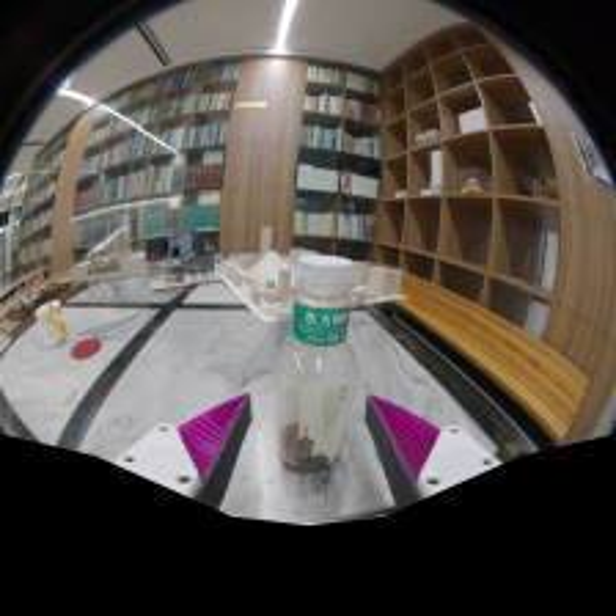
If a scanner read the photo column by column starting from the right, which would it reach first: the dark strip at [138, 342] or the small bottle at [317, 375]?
the small bottle
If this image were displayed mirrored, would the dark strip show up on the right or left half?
right
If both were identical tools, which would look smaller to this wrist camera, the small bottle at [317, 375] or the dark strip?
the dark strip
